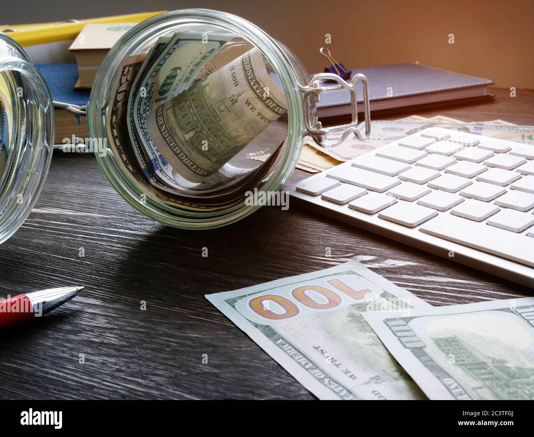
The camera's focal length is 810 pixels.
Could you estimate how far the blue book near (65, 94) is from the camera (metres)? Use a full sentence.

From the lens, the blue book near (65, 94) is about 0.504 m away.

depth of the keyboard key near (362, 178)
Measure in metres. Use a full sentence.

From where the picture was taken, the keyboard key near (362, 178) is about 0.411 m away.

What's the depth to the hundred dollar bill near (326, 330) (metres)? Use a full sentence.

The distance between the lens and the hundred dollar bill near (326, 330) is 0.308 m.

What's the depth to the notebook with purple cover (metres)? Use a full sentence.

Relative to the camera, the notebook with purple cover sits at a depth of 0.560 m.

Let me know the depth of the metal clasp on jar. Measure in metres. Use a full sentence.

Looking through the camera, the metal clasp on jar is about 0.372 m away.

Measure how far the rolled banknote near (217, 116) and the notebook with purple cover near (403, 87) are from each other. Measure in metres. Use a full sentence.

Taking depth into account, the rolled banknote near (217, 116) and the notebook with purple cover near (403, 87) are 0.231 m apart.

What's the depth to the rolled banknote near (217, 116) (metres)? Use a full sentence.

Looking through the camera, the rolled banknote near (217, 116) is about 0.367 m away.

Could you estimate how far the spot at (117, 342) is from the camera (metres)? Use a full sentence.

Measured from the camera, the spot at (117, 342) is 0.306 m away.

